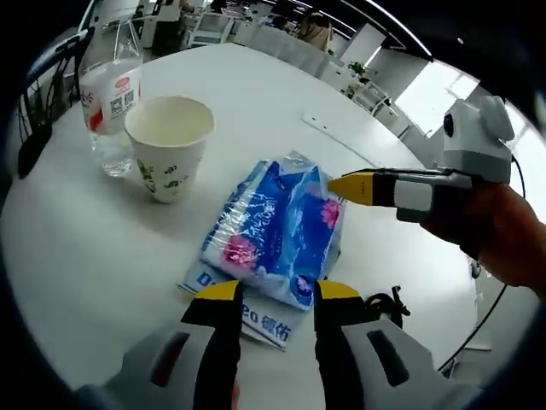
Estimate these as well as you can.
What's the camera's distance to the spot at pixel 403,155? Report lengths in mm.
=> About 690 millimetres from the camera.
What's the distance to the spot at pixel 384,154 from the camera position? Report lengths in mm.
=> 512 millimetres.
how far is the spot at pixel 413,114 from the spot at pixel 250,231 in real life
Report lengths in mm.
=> Looks like 4115 millimetres.
